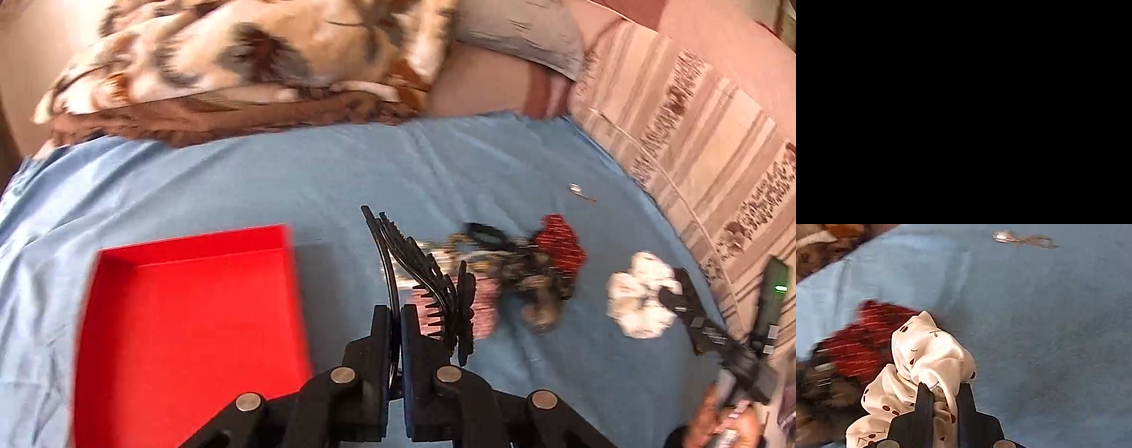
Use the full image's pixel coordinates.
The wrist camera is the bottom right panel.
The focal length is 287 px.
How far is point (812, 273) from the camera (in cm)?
55.4
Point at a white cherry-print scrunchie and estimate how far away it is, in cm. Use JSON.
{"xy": [931, 353], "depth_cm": 12.5}
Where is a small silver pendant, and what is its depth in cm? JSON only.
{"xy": [1022, 238], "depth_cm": 32.5}
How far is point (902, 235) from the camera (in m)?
0.475
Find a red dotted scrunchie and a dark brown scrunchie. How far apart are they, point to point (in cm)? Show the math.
Red dotted scrunchie: pixel (861, 341), depth ≈ 23.0 cm
Dark brown scrunchie: pixel (810, 400), depth ≈ 20.6 cm
Gap across the image ≈ 6.0 cm
Depth gap = 23.0 − 20.6 = 2.4 cm
Straight-line distance = √(gap across the image² + depth gap²) = √(6.0² + 2.4²) = 6.5 cm
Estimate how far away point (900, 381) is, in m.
0.140
